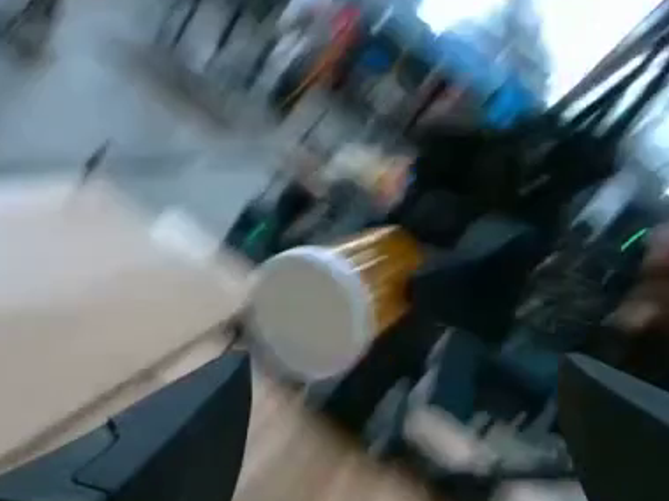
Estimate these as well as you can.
Pixel (23, 2) is how far from the camera, in m?
3.71 metres
Depth check: is pixel (209, 71) in front of pixel (177, 157) from the camera's point of view? Return a boolean.
false
Where along the depth axis is pixel (138, 145), counting from the camera, in m?
3.32 metres
Which one's further back, pixel (16, 78) or pixel (274, 434)?
pixel (16, 78)
